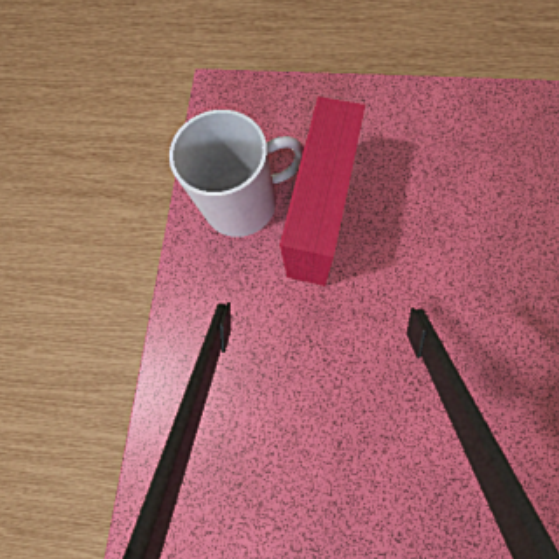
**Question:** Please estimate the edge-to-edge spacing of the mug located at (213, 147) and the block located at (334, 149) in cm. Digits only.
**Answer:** 0.6

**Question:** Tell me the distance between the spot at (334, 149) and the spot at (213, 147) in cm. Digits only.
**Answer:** 13.3

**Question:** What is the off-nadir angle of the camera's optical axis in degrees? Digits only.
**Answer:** 12

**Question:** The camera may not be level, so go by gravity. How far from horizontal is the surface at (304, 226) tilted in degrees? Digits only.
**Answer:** 0

